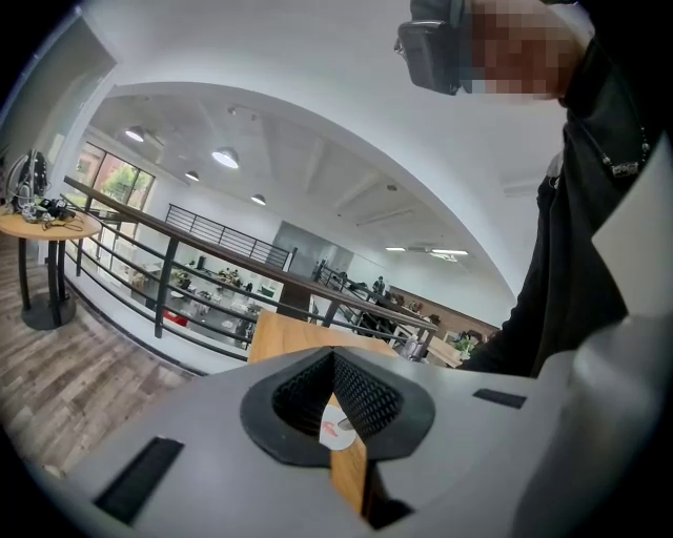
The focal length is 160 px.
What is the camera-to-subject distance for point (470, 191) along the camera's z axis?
1338 millimetres

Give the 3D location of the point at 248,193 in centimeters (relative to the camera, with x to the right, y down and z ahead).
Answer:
(-246.2, -219.0, 390.6)

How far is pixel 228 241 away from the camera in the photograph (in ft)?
13.759

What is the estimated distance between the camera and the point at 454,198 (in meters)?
1.271

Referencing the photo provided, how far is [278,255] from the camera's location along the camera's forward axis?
187.14 inches

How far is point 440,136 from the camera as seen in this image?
1.122m

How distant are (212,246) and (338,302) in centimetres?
81.3

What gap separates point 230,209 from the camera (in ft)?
13.189

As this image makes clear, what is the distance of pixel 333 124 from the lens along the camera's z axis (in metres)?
0.821

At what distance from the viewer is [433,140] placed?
3.675 feet

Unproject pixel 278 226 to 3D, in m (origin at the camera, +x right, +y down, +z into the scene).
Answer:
(-1.751, -1.361, 4.548)

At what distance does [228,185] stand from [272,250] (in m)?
2.330

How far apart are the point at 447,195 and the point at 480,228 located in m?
0.669

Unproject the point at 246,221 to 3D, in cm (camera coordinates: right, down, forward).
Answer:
(-264.4, -149.0, 423.6)

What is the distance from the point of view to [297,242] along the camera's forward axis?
487.1 cm
